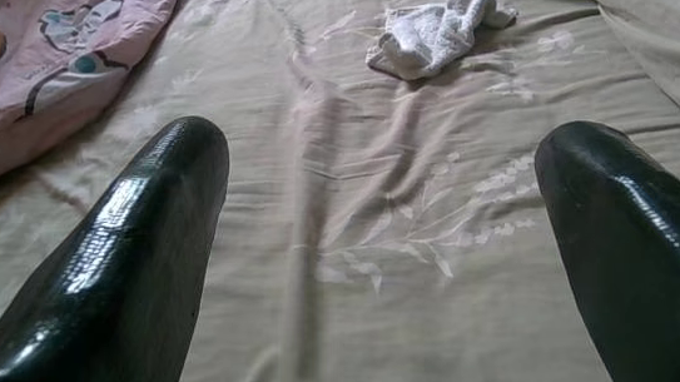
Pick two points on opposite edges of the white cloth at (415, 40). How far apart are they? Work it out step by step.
Actual span ≈ 18.9 cm
Edge pixels: (367, 58), (506, 9)
Span in the image = √((506 − 367)² + (58 − 9)²) = 147 px
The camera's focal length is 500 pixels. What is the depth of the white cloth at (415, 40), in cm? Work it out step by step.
Distance = focal length × actual span / span in the image = 500 × 18.9 / 147 = 64.3 cm
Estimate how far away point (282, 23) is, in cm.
79.0
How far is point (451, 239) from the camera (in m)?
0.41
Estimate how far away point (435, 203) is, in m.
0.45
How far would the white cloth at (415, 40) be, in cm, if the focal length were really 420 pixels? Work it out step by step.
Distance = focal length × actual span / span in the image = 420 × 18.9 / 147 = 54.0 cm
